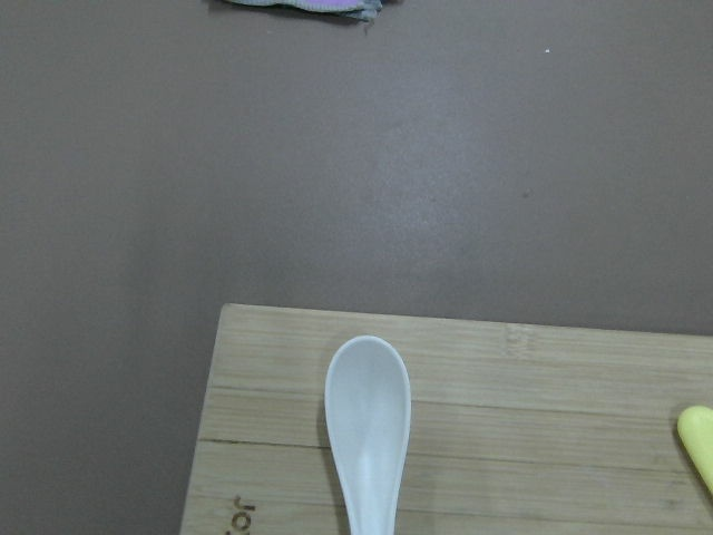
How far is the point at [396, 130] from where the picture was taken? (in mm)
Approximately 319 millimeters.

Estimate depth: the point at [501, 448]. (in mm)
225 millimeters or so.

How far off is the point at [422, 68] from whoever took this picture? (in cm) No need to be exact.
Approximately 34 centimeters.

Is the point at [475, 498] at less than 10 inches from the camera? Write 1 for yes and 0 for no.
1

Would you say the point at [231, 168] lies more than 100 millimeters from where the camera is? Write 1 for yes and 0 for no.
1

